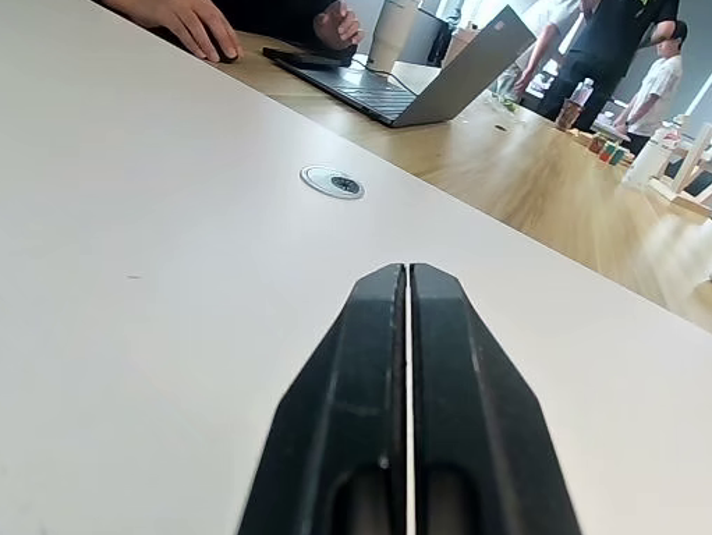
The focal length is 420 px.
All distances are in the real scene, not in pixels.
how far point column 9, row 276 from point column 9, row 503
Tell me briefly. They're about 11 cm apart.
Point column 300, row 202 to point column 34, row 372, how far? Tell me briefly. Roughly 22 cm.
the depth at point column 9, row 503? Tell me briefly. The camera is 14 cm from point column 9, row 503.
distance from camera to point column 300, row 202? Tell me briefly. 36 cm.
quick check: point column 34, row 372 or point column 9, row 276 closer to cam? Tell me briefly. It's point column 34, row 372.
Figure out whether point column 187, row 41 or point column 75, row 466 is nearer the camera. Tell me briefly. The nearer one is point column 75, row 466.
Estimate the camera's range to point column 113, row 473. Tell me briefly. I'd say 15 cm.
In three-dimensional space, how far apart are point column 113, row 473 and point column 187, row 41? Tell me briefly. Somewhere around 65 cm.
